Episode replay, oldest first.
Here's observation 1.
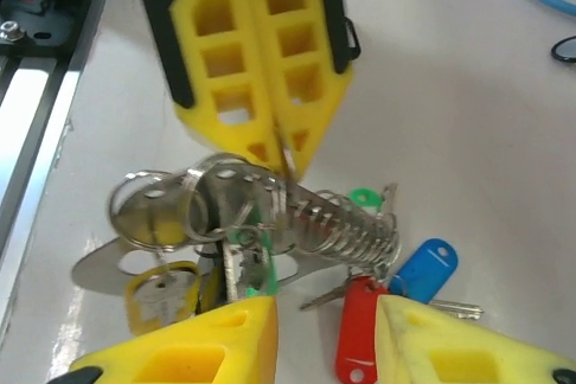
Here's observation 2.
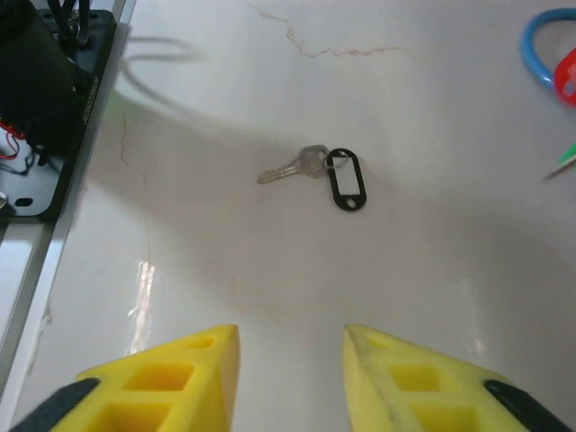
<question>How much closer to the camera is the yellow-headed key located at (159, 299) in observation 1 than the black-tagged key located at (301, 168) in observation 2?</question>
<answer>4.1 inches</answer>
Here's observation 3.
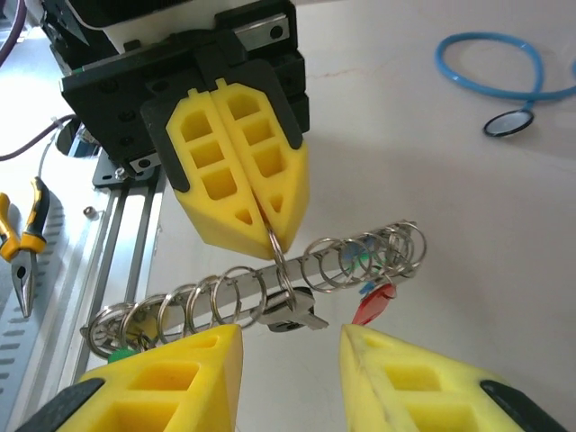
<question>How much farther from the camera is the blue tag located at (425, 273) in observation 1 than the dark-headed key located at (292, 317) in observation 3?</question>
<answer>4.0 inches</answer>
